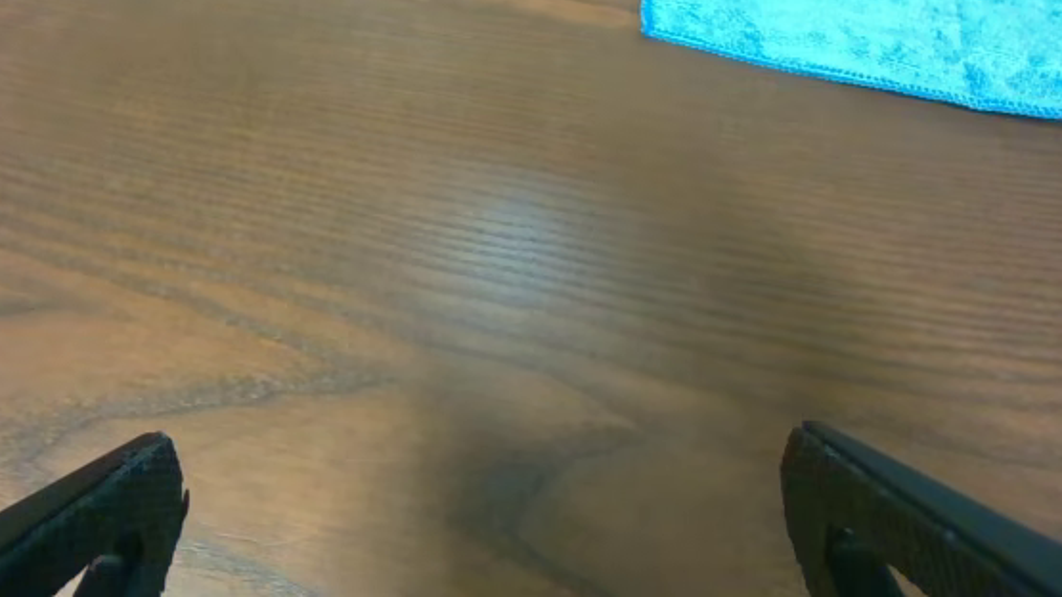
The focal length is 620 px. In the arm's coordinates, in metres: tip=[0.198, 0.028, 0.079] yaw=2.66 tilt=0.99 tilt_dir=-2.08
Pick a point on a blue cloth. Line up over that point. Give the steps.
Blue cloth: at (907, 0)
Going straight down, the gripper lands at: (454, 550)
Error right in the image ≈ 0.216 m
Error up in the image ≈ 0.243 m
Image right, in the arm's axes = (cos(yaw), sin(yaw)) = (cos(2.66), sin(2.66)) = (-0.886, 0.463)
Image up, in the arm's axes = (-sin(yaw), cos(yaw)) = (-0.463, -0.886)
Move = error right × image right + error up × image up = 0.216 × (-0.886, 0.463) + 0.243 × (-0.463, -0.886) = (-0.304, -0.115) m
Target = tip + move = (0.198, 0.028) + (-0.304, -0.115) = (-0.106, -0.087) m
Length of the move = √((-0.304)² + (-0.115)²) = 0.325 m
Lined up already (within 0.02 m)? 0.325 ≥ 0.02, so no
